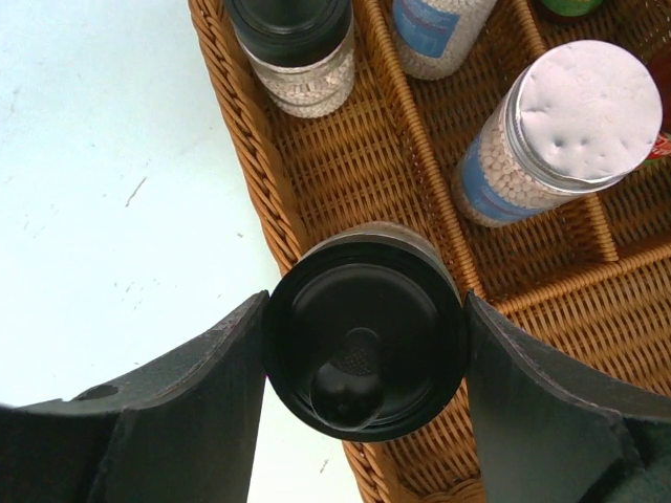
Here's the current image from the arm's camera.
Ranking the surface at column 39, row 305 and the surface at column 128, row 405 by distance from the camera, which comes out farther?
=> The surface at column 39, row 305
Tell me how far into the scene the surface at column 59, row 324 sits, measured from the camera. Round it.
=> 34 centimetres
I want to know how far the surface at column 637, row 272 is from the camera. Round it.
=> 30 centimetres
Find the real distance, not the image one, between the surface at column 128, row 405 and the surface at column 625, row 335. Round it.
=> 33 centimetres
Depth to the surface at column 362, row 212, please. Round it.
=> 32 centimetres
What is the distance between the camera and the surface at column 625, row 335? Round it.
=> 30 centimetres
Distance of the surface at column 236, row 256 from the lens? Round it.
=> 33 centimetres
If I drew a straight line from the surface at column 637, row 272 to the surface at column 39, row 305, how long would it be? Round it.
=> 43 centimetres
